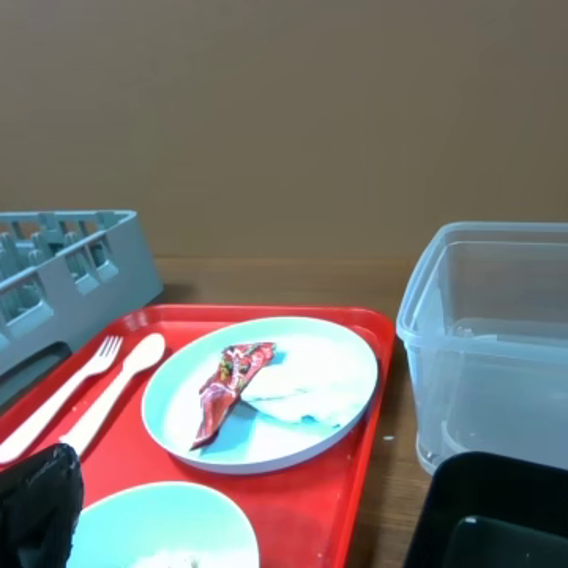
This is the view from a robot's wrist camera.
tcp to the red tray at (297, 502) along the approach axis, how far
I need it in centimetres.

15.6

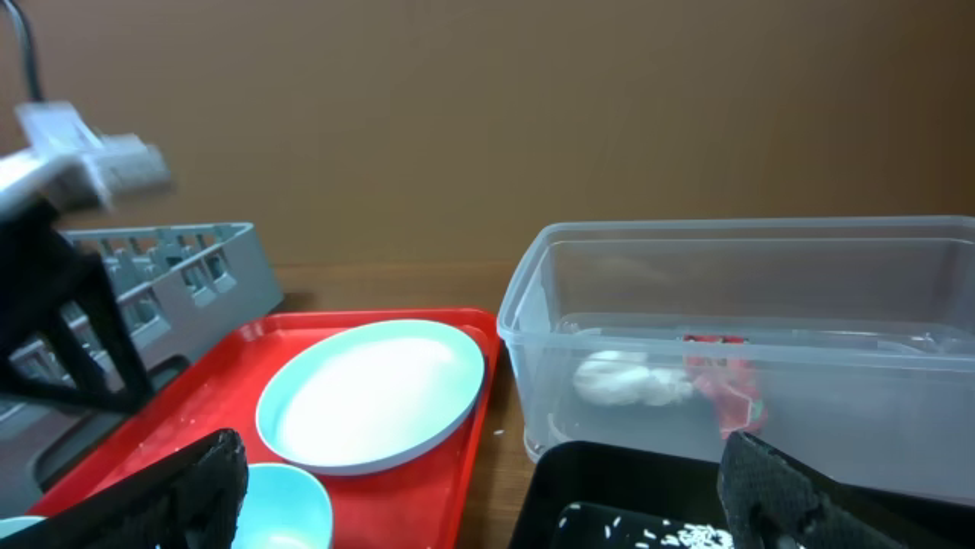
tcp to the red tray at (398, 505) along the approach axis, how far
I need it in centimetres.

14.9

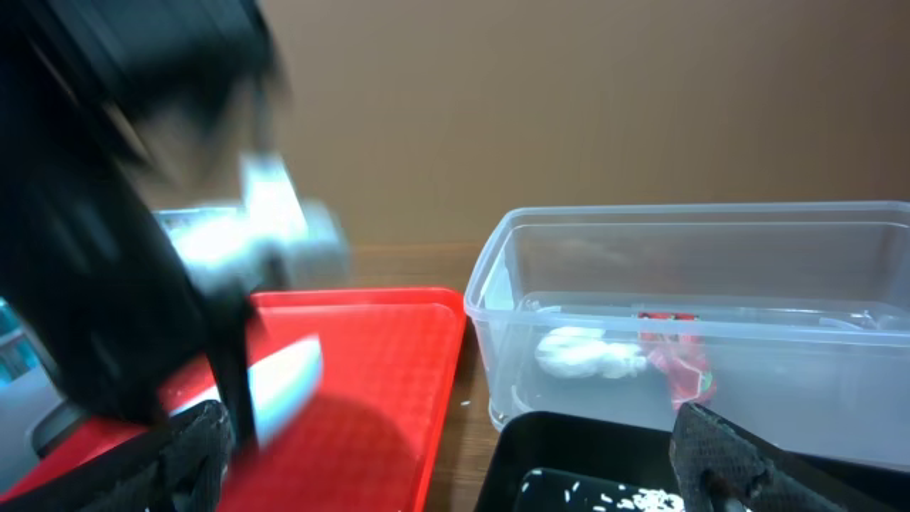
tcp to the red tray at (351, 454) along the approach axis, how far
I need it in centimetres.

16.5

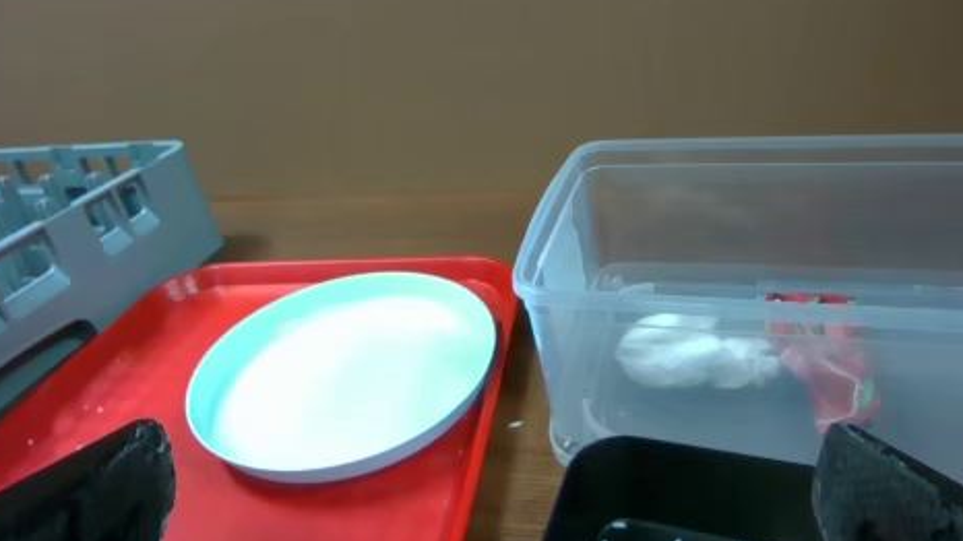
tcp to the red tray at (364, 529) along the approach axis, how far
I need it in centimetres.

14.6

